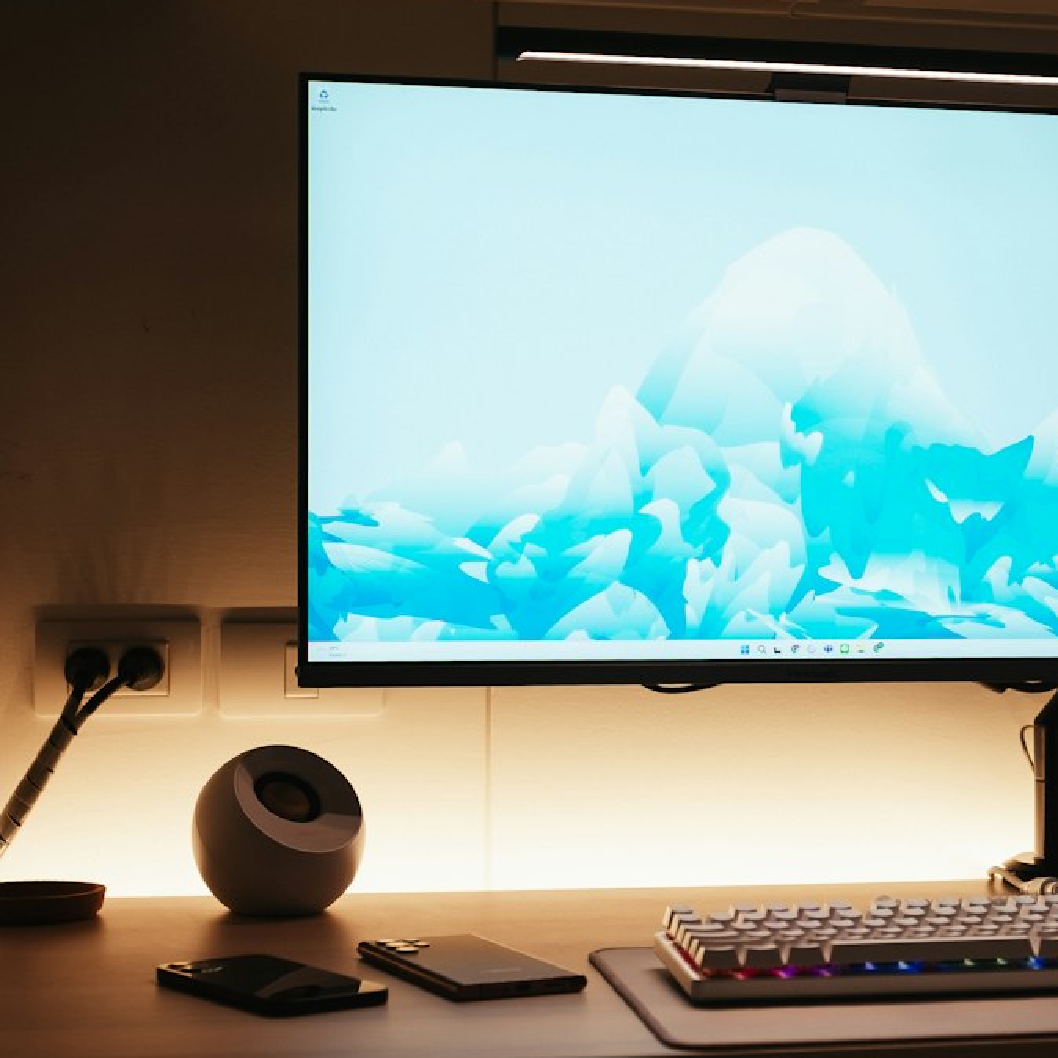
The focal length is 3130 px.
**Give the depth of the computer monitor relative to the camera. [m] Return JSON.**
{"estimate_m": 2.01}

**The mechanical keyboard near (975, 948) — depth? [m] Return JSON.**
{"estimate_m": 1.77}

**please estimate depth for the smartphone near (272, 986)
[m] Return JSON.**
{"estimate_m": 1.72}

**What's the camera depth reading for point (286, 914)? [m] Return JSON.**
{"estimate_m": 1.96}

**is the camera less than 1 m away from point (446, 162)
Return JSON.**
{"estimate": false}

**From the camera's point of view, is point (229, 240) more than 3 m away? Return JSON.**
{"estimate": false}

